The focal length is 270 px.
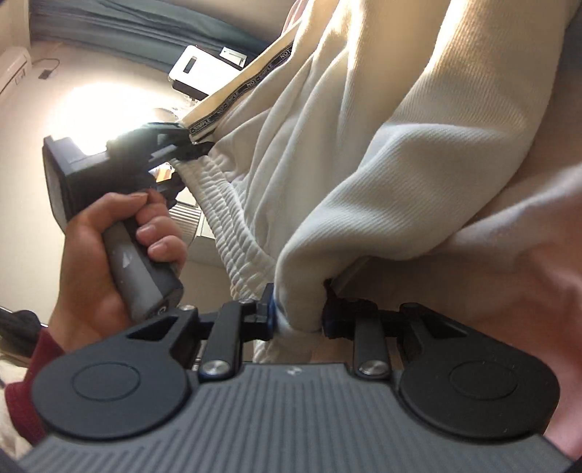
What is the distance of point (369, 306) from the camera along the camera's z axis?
9.7cm

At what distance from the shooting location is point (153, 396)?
0.138ft

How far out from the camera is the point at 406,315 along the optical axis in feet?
0.281

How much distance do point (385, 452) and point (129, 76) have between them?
2.273 m

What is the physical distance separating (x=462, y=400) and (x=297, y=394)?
35 millimetres

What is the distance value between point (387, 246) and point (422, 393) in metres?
0.048

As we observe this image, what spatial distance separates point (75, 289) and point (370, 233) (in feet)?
0.633

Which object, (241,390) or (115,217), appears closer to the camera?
(241,390)

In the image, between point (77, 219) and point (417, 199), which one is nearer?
point (417, 199)

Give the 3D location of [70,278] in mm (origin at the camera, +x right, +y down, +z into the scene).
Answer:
(-160, 35, 140)

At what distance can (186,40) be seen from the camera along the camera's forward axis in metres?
1.258

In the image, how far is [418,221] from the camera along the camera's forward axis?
0.262 ft

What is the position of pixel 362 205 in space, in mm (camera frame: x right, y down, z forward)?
(21, -8, 86)

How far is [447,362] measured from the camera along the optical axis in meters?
0.052

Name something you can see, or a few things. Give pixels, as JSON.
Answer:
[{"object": "sweatpants", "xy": [364, 164]}, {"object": "waistband", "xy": [236, 226]}]

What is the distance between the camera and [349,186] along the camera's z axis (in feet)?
0.290

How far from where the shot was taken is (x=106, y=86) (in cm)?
140.6

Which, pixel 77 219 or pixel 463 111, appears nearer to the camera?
pixel 463 111
